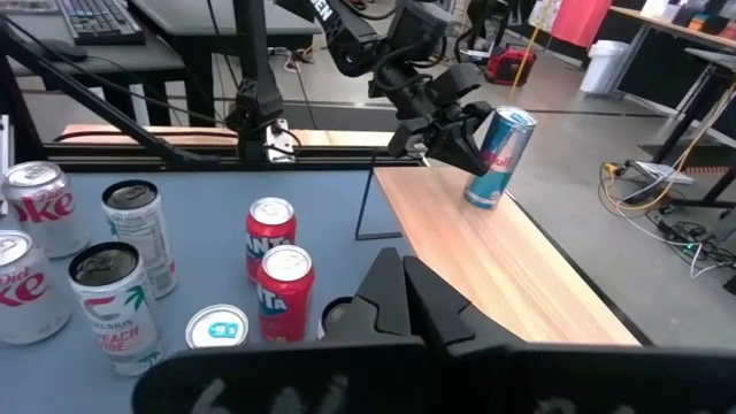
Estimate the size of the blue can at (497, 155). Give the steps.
True size ≈ 14.1 cm
Edge pixels: (474, 204), (520, 109)
Size in the image = √((520 - 474)² + (204 - 109)²) = 106 px
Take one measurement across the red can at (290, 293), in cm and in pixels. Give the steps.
True size ≈ 5.9 cm
Edge pixels: (258, 293), (311, 293)
Size in the image = 311 - 258 = 53 px
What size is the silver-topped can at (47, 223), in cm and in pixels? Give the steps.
True size ≈ 13.2 cm
Edge pixels: (27, 162), (59, 257)
Size in the image = √((59 - 27)² + (257 - 162)²) = 100 px
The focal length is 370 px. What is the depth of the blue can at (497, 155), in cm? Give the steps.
Depth = focal length × true size / size in the image = 370 × 14.1 / 106 = 49.2 cm
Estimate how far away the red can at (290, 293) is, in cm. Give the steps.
Depth = focal length × true size / size in the image = 370 × 5.9 / 53 = 41.2 cm
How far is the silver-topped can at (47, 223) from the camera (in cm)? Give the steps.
Depth = focal length × true size / size in the image = 370 × 13.2 / 100 = 48.8 cm
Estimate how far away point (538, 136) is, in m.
3.418
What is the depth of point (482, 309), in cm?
38.5
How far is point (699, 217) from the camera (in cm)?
263.3
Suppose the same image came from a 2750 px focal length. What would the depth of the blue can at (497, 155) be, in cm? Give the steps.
Depth = focal length × true size / size in the image = 2750 × 14.1 / 106 = 365.8 cm
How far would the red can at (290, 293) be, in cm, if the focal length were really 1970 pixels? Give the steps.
Depth = focal length × true size / size in the image = 1970 × 5.9 / 53 = 219.3 cm
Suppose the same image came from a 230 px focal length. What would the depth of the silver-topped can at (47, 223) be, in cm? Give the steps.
Depth = focal length × true size / size in the image = 230 × 13.2 / 100 = 30.4 cm
